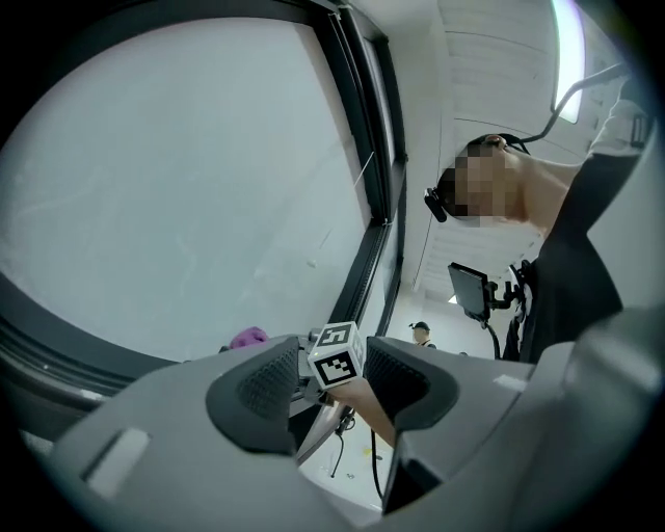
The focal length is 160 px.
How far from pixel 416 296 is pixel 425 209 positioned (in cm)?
315.8

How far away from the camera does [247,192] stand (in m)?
0.216

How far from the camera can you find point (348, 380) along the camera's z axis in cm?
22.0

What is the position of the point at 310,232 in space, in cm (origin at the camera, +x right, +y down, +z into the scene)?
(-5.6, -8.2, 38.1)

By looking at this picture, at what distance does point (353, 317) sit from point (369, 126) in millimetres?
647

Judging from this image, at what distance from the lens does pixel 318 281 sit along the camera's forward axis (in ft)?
1.512

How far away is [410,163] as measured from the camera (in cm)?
122.2

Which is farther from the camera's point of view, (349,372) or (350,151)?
(350,151)

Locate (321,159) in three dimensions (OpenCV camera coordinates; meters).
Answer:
(-0.028, -0.264, 0.347)

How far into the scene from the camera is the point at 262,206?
0.247 meters

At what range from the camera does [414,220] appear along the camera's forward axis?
1911 mm

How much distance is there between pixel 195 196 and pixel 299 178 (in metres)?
0.210

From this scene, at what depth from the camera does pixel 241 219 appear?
219 millimetres

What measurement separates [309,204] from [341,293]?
1.250ft

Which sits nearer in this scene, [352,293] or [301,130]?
[301,130]

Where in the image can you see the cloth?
[247, 338]

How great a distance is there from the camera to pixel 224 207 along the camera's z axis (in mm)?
191

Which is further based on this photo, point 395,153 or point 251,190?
point 395,153
